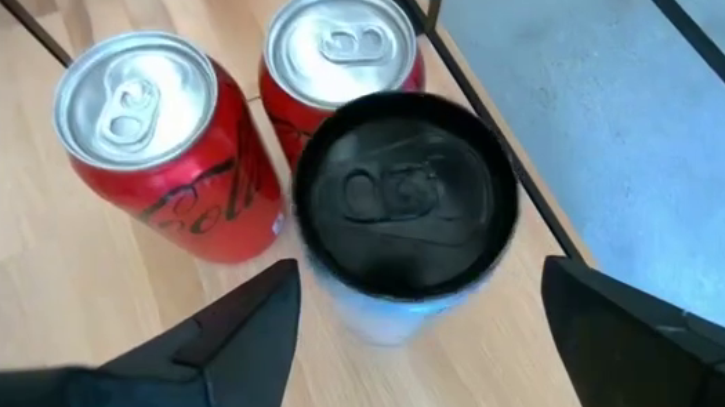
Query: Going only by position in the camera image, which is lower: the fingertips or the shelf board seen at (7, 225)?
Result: The fingertips.
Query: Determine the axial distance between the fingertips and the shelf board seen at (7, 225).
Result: Roughly 7 inches.
